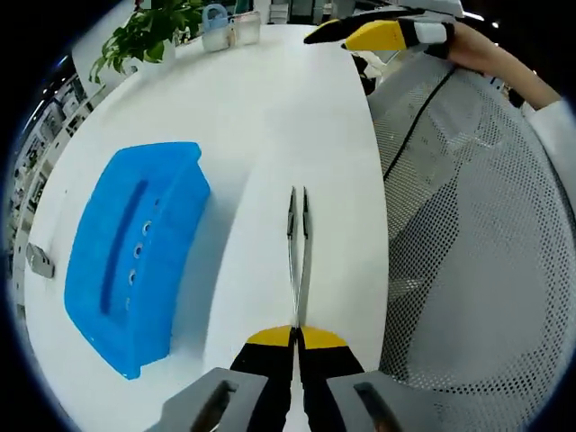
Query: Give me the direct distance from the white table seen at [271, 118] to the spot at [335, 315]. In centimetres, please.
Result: about 21.8 centimetres
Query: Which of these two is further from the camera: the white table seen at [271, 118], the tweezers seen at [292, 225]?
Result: the white table
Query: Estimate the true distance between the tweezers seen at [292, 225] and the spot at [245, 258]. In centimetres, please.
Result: about 4.4 centimetres
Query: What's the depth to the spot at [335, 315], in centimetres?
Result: about 12.7 centimetres
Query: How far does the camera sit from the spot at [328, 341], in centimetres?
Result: about 8.3 centimetres
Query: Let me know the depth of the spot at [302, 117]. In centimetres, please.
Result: about 20.0 centimetres
